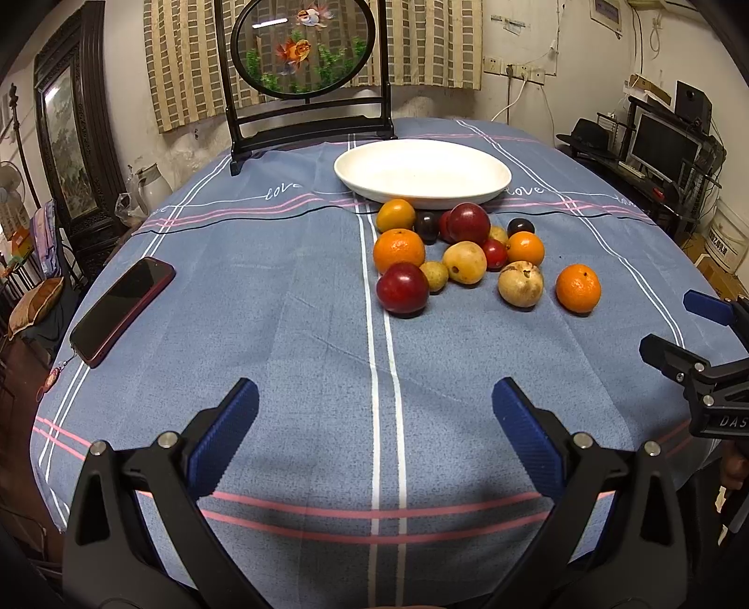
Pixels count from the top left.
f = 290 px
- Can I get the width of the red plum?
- A gripper closing on the red plum needs an opening of about 3.8 centimetres.
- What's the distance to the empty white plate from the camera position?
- The estimated depth of the empty white plate from the camera is 41.1 centimetres.
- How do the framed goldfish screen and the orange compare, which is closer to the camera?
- For the framed goldfish screen versus the orange, closer to the camera is the orange.
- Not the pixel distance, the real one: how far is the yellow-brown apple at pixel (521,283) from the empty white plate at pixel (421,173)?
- The 3D distance between the yellow-brown apple and the empty white plate comes to 27.7 centimetres.
